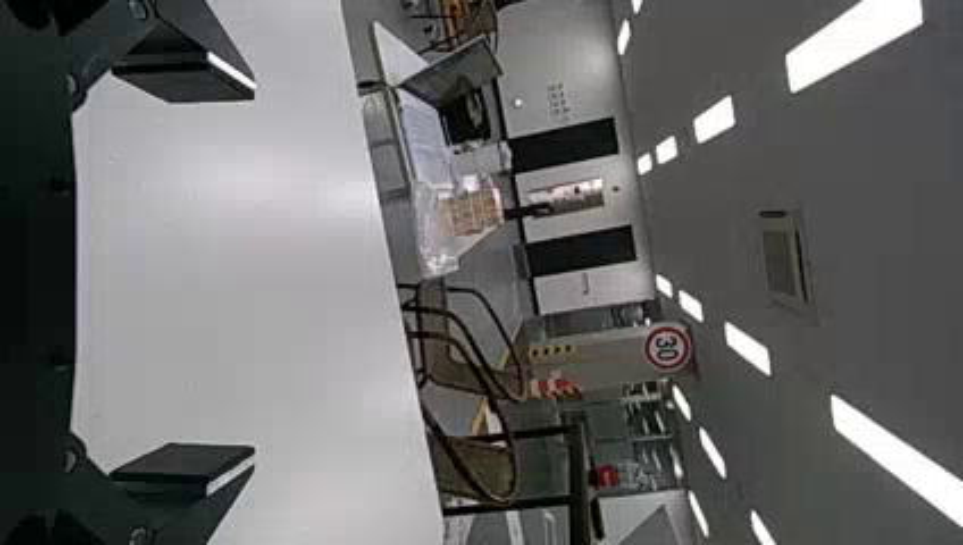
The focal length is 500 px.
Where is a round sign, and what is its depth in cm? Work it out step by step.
Location: (666, 339)
Edge pixels: (668, 323), (668, 371)
Size in pixels = 371 - 323 = 48 px
Actual size ≈ 46.5 cm
Depth = focal length × actual size / size in pixels = 500 × 46.5 / 48 = 484.4 cm
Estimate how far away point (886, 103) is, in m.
2.496
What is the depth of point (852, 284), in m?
3.077
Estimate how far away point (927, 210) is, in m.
2.341
